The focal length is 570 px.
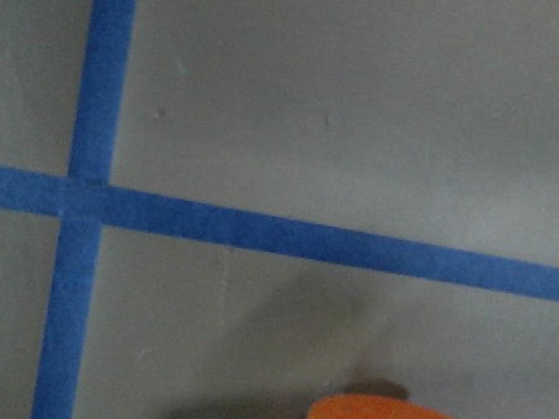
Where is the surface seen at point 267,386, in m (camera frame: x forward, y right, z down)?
(0.158, -0.003, 0.050)

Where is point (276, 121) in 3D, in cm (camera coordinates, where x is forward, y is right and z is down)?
(15.2, -0.1, -2.3)

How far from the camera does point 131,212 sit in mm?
145

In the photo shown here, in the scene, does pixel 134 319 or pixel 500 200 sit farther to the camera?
pixel 500 200

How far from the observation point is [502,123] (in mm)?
166

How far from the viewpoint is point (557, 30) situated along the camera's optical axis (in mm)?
167

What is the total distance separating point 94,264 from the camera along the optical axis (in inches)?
5.68

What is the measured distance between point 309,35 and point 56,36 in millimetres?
63

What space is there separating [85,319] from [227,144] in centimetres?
5.8

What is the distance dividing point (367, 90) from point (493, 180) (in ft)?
0.152

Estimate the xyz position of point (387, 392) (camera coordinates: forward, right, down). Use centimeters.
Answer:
(16.6, 3.2, 5.4)

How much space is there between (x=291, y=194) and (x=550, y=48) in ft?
0.286

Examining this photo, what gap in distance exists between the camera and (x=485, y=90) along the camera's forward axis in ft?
0.538

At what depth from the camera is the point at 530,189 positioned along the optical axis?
170 millimetres

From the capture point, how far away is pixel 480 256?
6.64 inches

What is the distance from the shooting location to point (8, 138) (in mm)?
138

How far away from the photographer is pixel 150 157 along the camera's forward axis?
14.5cm

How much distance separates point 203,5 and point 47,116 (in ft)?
0.156
